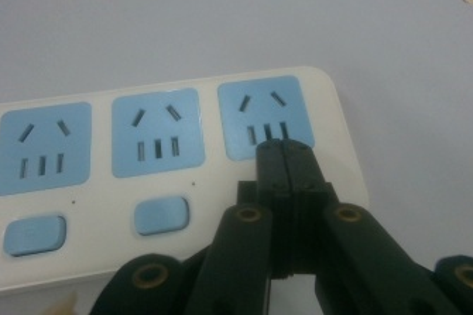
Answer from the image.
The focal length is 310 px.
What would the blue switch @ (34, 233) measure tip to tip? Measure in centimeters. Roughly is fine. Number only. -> 2
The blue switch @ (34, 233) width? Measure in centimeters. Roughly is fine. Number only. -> 1
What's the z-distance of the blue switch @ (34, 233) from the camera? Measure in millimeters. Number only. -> 102
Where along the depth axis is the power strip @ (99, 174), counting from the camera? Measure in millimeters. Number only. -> 112
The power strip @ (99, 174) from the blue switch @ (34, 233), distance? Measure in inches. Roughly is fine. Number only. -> 1
